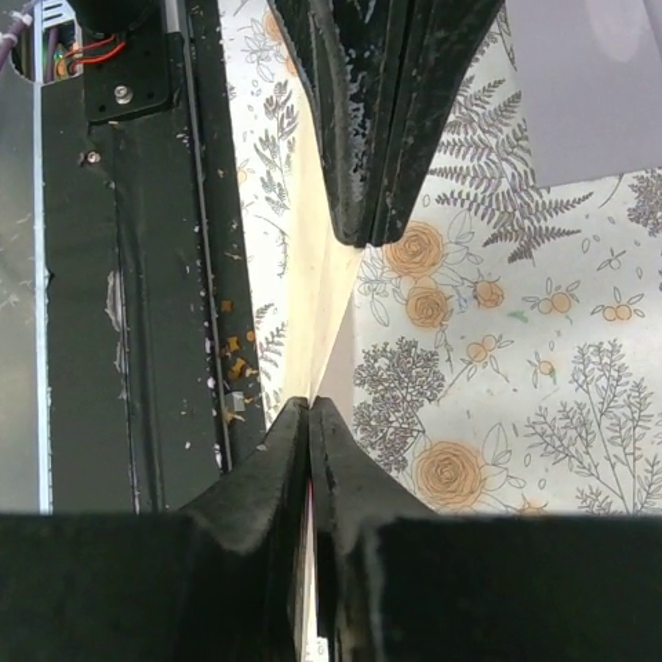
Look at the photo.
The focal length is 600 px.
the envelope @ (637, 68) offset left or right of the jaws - 8.2 in right
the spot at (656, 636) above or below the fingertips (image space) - below
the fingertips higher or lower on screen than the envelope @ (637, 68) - lower
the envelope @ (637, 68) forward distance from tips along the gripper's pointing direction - 11.5 in
